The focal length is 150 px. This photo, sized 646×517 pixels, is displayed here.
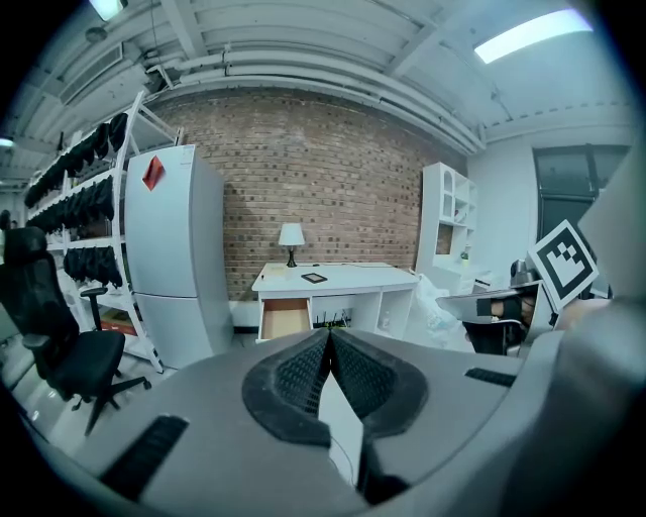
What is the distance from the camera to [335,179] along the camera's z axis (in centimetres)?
137.0

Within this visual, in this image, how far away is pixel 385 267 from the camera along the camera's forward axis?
143.8 centimetres

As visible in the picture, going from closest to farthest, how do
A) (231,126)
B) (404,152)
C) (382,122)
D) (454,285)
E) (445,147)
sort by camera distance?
(231,126), (454,285), (382,122), (404,152), (445,147)

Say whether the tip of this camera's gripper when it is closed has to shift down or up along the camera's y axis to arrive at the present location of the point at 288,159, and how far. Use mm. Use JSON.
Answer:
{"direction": "up", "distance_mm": 937}

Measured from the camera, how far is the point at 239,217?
1.21 m

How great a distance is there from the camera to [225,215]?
3.855 feet

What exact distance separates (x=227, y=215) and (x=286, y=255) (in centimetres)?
64.3

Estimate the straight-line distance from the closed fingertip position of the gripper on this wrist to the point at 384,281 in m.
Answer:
1.02

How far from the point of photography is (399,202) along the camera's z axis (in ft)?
5.27

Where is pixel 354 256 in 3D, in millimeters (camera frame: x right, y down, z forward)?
(305, 2, 1583)

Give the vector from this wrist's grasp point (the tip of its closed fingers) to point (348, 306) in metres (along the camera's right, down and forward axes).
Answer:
(0.230, 0.463, 1.416)

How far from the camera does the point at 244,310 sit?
134.9 centimetres

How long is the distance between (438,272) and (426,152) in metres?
1.57

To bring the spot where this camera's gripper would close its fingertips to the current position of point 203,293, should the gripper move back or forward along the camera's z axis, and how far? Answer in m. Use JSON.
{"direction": "forward", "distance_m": 0.688}

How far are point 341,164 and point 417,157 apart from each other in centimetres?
108.9

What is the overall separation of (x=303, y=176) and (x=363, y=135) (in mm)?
823

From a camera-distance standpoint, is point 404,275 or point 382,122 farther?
point 382,122

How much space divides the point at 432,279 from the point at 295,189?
1730 mm

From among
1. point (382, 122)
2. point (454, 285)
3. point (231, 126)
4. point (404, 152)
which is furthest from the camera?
point (404, 152)

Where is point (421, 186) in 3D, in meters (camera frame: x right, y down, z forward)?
(1.216, -0.898, 1.654)

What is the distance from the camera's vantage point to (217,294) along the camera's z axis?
102.0cm

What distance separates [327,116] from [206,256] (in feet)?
5.45

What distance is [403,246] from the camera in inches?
68.34

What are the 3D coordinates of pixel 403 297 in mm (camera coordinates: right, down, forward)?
(665, 350, 1206)

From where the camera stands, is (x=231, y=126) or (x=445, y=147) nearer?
(x=231, y=126)

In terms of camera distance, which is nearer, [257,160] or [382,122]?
[257,160]

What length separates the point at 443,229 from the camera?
180.9cm
